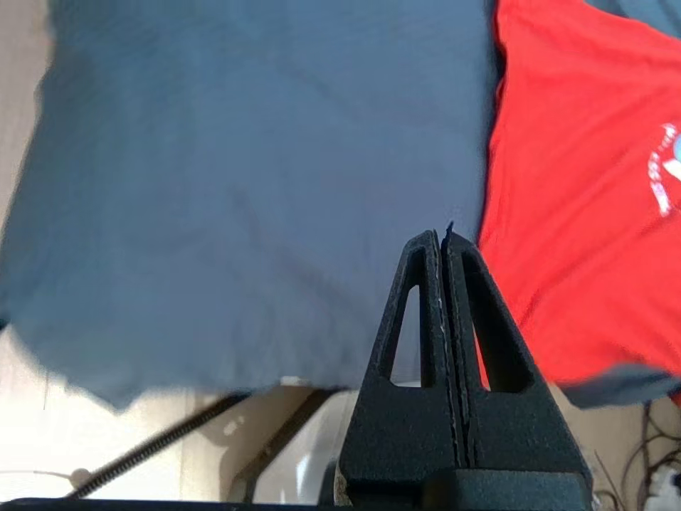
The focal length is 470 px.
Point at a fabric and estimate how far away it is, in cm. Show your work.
Position in the image: (263, 130)
Endpoints: (13, 203), (482, 203)
Size in pixels = 482 − 13 = 469 px
True size ≈ 31.6 cm
Distance from the camera = focal length × true size ÷ size in pixels = 470 × 31.6 ÷ 469 = 31.7 cm
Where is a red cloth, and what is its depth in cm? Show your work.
Position in the image: (655, 151)
Endpoints: (649, 365), (675, 39)
Size in pixels = √((675 − 649)² + (365 − 39)²) = 327 px
True size ≈ 34.3 cm
Distance from the camera = focal length × true size ÷ size in pixels = 470 × 34.3 ÷ 327 = 49.3 cm
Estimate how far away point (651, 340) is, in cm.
46.7
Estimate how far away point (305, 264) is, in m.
0.32
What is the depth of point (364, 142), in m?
0.33
